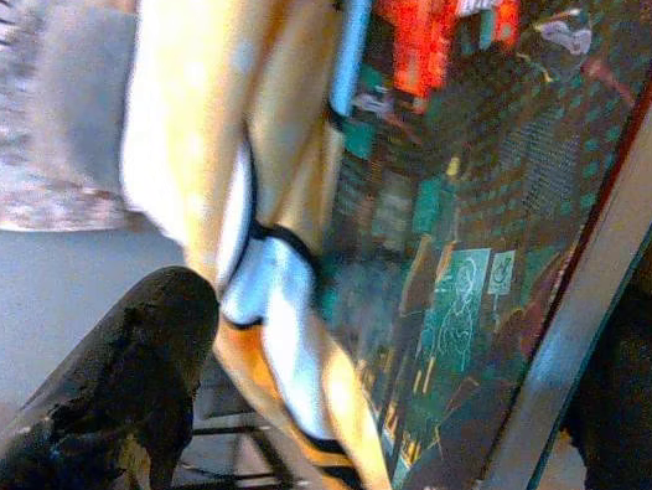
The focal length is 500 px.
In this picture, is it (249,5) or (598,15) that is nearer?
(598,15)

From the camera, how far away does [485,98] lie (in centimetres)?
10.0

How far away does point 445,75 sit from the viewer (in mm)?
119

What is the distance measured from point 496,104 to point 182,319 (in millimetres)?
69

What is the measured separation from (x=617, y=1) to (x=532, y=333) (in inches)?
1.82

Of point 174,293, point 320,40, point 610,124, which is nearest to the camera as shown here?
point 610,124

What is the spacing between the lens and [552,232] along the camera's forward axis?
7.3 centimetres

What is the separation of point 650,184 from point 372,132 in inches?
4.11

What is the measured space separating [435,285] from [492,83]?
0.147 feet

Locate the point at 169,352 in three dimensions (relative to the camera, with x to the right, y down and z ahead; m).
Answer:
(-0.024, 0.016, 0.077)

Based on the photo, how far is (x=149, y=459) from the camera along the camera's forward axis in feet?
0.222

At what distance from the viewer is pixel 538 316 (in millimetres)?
74

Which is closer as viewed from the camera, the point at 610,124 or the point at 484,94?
the point at 610,124

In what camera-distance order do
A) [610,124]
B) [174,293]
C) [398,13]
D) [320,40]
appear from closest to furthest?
1. [610,124]
2. [174,293]
3. [398,13]
4. [320,40]

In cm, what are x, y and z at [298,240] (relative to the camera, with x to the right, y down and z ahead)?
(-1.1, -0.2, 20.4)

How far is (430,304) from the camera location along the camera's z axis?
11.6 centimetres

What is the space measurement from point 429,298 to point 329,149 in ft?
0.312

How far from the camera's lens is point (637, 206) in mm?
64

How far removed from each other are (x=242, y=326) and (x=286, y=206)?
0.066m

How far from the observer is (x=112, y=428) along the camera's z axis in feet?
0.202

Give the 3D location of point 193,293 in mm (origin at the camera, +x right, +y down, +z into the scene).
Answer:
(-24, 9, 94)

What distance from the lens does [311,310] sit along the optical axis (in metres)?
0.204

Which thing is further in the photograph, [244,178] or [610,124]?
[244,178]
